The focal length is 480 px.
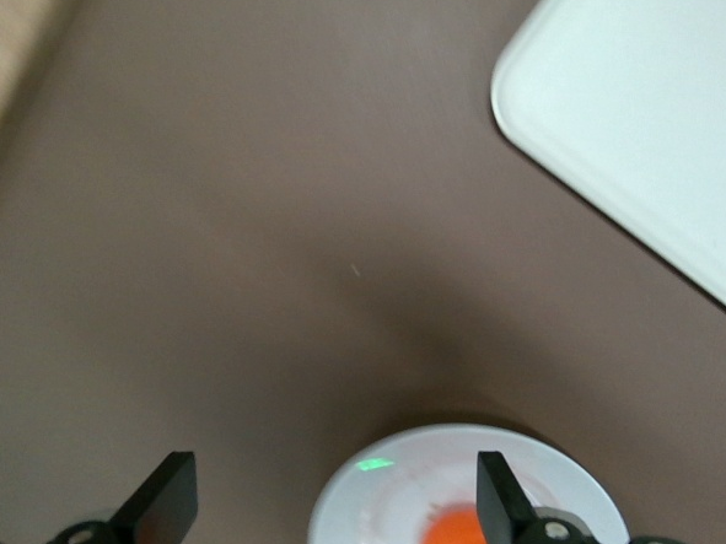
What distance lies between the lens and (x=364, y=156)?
12.32 inches

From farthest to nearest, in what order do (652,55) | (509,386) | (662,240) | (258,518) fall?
1. (258,518)
2. (509,386)
3. (662,240)
4. (652,55)

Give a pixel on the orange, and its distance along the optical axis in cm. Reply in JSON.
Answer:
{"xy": [453, 543], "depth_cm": 36.1}

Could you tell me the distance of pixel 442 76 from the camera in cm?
29.6

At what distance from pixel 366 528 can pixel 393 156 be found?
279 mm

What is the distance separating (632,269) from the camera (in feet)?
1.004

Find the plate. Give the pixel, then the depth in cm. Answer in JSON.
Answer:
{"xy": [381, 497], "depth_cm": 35.8}

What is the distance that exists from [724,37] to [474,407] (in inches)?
10.71

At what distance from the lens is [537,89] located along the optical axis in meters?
0.287

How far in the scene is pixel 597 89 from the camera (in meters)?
0.283

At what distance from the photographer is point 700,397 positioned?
1.042 feet

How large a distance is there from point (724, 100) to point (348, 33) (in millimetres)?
227

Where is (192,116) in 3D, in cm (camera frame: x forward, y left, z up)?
(32.1, 11.5, 10.5)

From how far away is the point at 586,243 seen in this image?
1.006 feet

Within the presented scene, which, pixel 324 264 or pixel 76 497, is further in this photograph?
pixel 76 497

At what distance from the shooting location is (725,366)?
0.311 metres

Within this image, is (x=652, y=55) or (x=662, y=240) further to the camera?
(x=662, y=240)

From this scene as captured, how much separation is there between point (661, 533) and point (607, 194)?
25.6 centimetres

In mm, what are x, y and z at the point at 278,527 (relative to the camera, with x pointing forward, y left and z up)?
(387, 70, -211)
